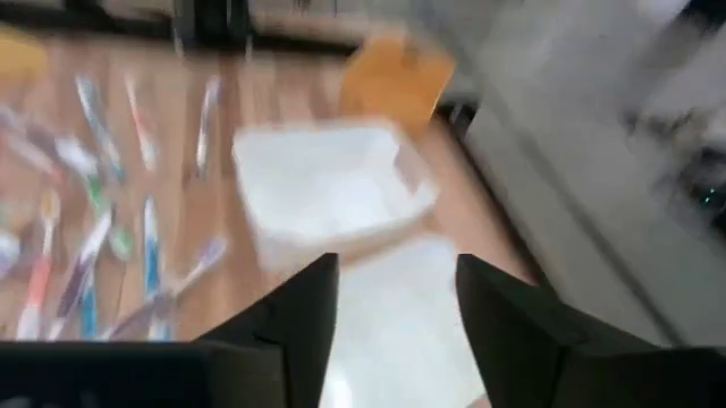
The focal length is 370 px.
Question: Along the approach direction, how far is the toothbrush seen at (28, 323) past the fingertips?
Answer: Roughly 0.145 m

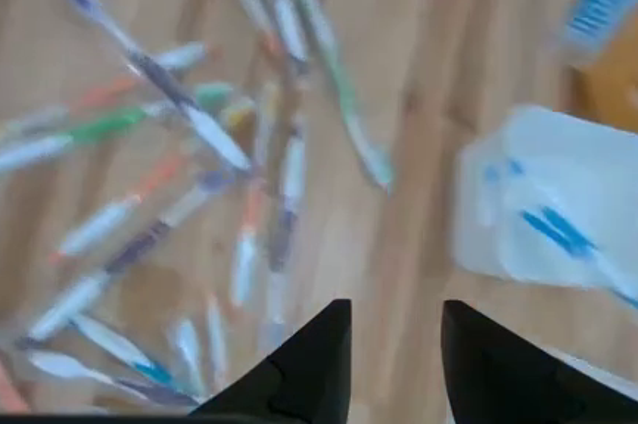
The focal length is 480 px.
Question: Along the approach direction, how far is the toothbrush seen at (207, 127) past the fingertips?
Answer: Roughly 0.258 m

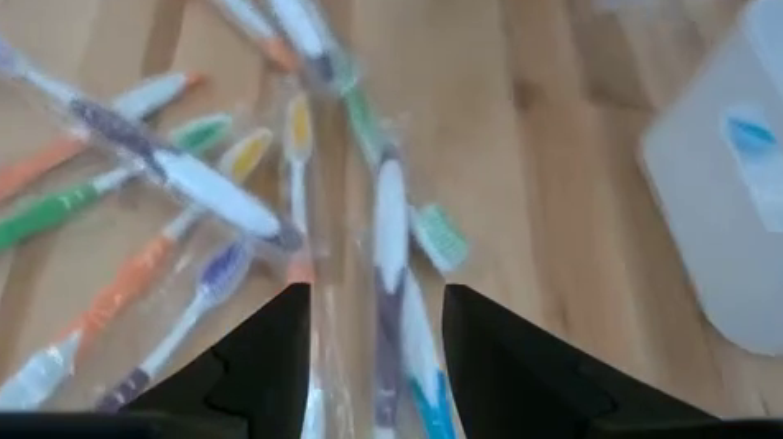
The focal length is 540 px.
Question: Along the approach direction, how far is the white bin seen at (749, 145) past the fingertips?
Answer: Roughly 0.111 m

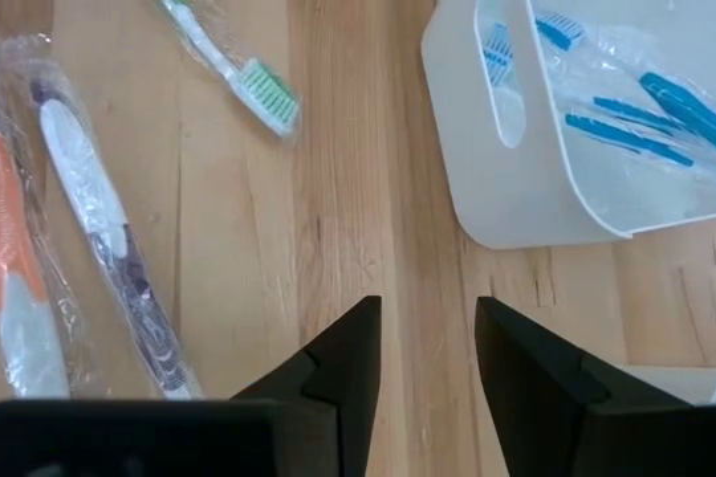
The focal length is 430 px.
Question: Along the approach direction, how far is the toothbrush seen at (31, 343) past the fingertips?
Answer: Roughly 0.022 m

